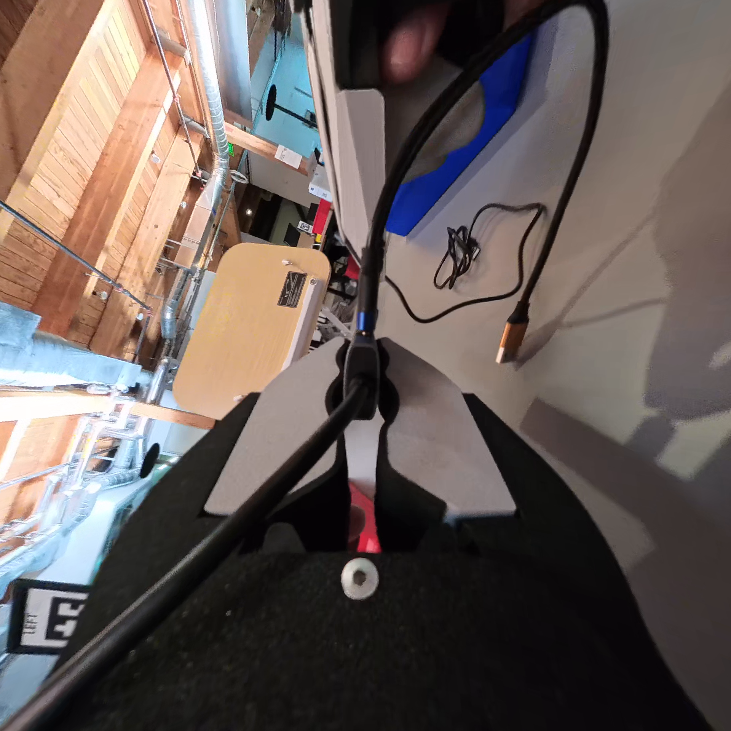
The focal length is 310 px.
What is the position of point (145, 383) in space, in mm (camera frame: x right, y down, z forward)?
(-3477, 279, 4842)

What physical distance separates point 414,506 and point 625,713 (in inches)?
1.52

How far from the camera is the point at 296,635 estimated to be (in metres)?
0.04

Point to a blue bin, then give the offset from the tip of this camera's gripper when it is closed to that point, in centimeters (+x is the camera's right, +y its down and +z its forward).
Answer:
(455, 170), offset (11.5, -23.7, 24.5)

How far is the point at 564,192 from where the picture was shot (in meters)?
0.20

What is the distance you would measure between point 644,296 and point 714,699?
0.464 feet

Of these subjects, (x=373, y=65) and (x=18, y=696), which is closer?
(x=373, y=65)

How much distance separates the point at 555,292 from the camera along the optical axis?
7.51 inches

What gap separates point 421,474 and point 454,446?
0.01m

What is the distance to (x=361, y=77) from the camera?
0.09 meters

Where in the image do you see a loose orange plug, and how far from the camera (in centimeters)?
[512, 336], 19.5 centimeters

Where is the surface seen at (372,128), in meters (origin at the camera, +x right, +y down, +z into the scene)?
(0.002, -0.079, 0.102)

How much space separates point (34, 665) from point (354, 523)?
22.563ft

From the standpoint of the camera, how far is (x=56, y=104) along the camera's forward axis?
2.50 m

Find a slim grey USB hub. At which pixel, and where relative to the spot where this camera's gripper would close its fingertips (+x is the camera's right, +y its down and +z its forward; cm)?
(359, 375), offset (0.0, 1.3, -5.6)

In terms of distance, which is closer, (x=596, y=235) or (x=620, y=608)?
(x=620, y=608)

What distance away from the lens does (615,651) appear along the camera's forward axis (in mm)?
45

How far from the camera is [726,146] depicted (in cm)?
12.7

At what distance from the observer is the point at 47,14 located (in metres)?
2.50

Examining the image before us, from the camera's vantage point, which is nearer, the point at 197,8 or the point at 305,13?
the point at 305,13
